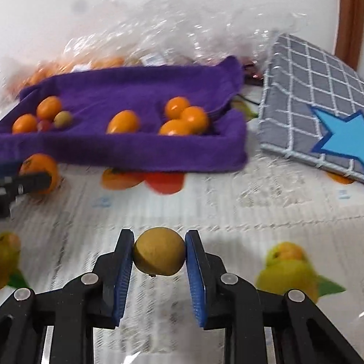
Any idea how far the tan longan located at <158, 251> is from the blue star located at <333, 114>?
[A] 9.2 cm [B] 31.3 cm [C] 57.8 cm [D] 17.0 cm
B
I want the one farther from the camera, the blue star located at <333, 114> or the tan longan located at <158, 251>.
[A] the tan longan [B] the blue star
B
depth from camera for the spot at <105, 123>
[A] 53.4 cm [B] 28.0 cm
B
Is the separation between the spot at <285, 248> and the camera under 40 cm?
[A] No [B] Yes
B
Assess if the spot at <104, 159> is at a larger distance from the camera than the spot at <99, 49>.
[A] No [B] Yes
A
Would you say the spot at <103, 80> is behind the spot at <140, 226>, depth-wise, from the camera's view?
[A] Yes [B] No
A
Is the separation between the spot at <100, 212> and the camera under 30 cm?
[A] No [B] Yes
B
